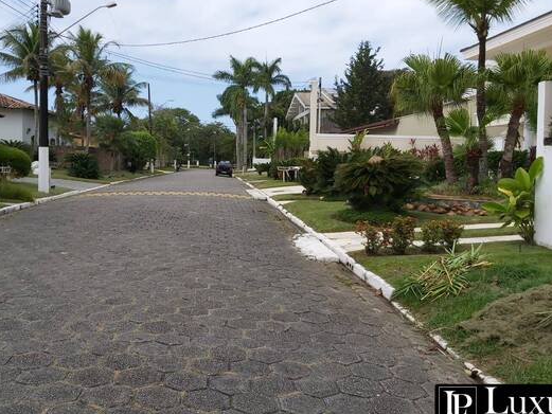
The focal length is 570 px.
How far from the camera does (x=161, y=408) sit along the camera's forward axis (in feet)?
12.1

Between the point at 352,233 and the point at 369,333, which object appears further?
the point at 352,233

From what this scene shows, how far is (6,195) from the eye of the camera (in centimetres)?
1823

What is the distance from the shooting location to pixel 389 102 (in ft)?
162

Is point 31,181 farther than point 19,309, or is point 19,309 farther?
point 31,181

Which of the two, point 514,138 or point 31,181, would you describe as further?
point 31,181

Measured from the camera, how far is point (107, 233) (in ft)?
37.6

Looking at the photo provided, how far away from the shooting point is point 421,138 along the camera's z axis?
84.0 ft

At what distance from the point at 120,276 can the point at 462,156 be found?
14.2 m

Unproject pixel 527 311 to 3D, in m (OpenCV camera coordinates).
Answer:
(2.27, 0.95, 5.18)

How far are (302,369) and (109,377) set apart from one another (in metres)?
1.46

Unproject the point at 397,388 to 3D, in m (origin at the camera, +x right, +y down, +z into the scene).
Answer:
(0.90, 1.34, 4.25)

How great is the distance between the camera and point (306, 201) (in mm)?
18910

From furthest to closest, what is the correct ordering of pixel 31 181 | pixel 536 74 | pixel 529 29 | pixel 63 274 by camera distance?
pixel 31 181 > pixel 529 29 > pixel 536 74 > pixel 63 274

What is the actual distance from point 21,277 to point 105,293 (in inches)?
59.7

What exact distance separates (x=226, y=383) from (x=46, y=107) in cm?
2056

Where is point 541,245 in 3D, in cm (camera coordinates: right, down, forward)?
(416, 60, 895)

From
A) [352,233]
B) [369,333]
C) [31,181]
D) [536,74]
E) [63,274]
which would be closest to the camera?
[369,333]

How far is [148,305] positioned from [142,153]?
43335 millimetres

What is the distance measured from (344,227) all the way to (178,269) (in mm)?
5524

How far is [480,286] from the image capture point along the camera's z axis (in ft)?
20.9

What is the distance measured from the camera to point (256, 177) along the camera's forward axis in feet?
138

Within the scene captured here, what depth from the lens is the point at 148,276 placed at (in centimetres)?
746
